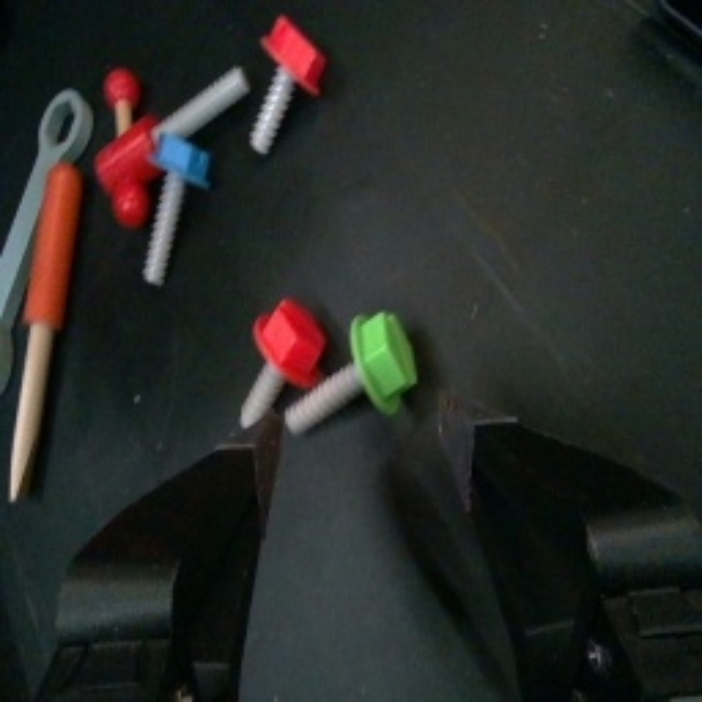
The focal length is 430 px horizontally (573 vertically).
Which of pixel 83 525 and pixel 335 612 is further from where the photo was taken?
pixel 83 525

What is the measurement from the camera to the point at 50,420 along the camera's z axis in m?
0.251

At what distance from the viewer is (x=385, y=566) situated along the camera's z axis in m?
0.179

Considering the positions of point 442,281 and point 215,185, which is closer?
point 442,281

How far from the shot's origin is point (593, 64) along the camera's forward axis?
17.6 centimetres

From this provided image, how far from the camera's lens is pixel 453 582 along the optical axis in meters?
0.169

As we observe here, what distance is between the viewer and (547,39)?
0.601 feet

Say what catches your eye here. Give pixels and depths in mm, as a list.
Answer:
- green screw (377, 357): 161 mm
- red screw (286, 341): 178 mm

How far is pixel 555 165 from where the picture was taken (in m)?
0.175

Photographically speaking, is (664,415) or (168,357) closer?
(664,415)

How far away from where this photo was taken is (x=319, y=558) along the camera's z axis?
18.8cm

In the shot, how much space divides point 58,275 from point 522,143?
259 millimetres

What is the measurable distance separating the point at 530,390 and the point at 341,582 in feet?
0.324

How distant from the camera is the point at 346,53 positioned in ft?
0.708

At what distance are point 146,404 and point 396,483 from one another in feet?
0.456

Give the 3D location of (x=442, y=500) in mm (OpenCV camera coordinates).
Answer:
(37, 45, 174)

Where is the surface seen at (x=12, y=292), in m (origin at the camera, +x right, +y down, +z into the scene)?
(-0.217, -0.030, 0.271)

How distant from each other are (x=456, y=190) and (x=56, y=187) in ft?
0.763
